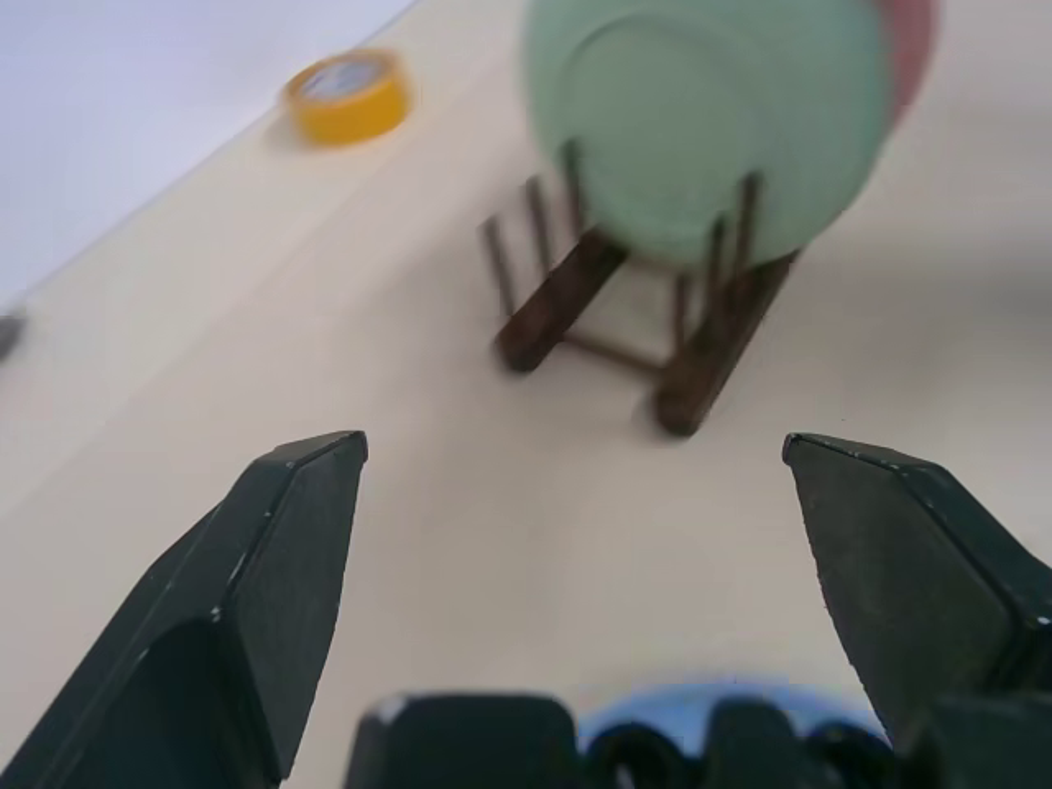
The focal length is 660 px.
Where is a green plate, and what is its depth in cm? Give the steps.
Pixel: (681, 97)
Opposite edges: (536, 133), (886, 133)
Apparent size = 886 - 536 = 350 px
Physical size ≈ 15.4 cm
Distance from the camera = focal length × physical size / apparent size = 660 × 15.4 / 350 = 29.0 cm
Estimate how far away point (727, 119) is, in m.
0.268
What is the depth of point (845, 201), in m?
0.285
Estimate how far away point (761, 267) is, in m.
0.339
